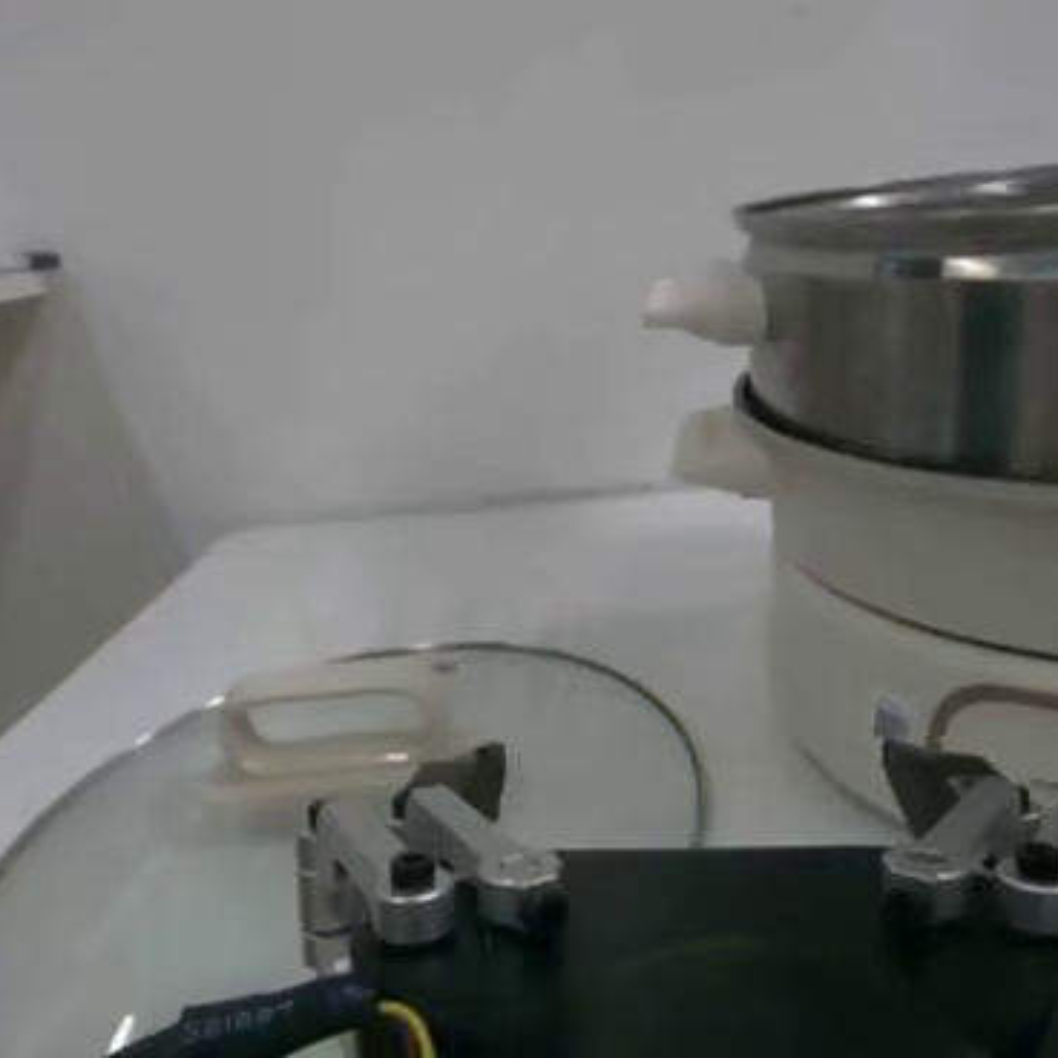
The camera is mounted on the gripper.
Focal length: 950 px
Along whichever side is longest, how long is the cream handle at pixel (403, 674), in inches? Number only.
3.6

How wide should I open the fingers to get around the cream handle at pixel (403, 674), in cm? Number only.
4.4

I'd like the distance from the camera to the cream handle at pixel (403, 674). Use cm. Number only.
36.5

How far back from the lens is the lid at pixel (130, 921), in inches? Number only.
13.5

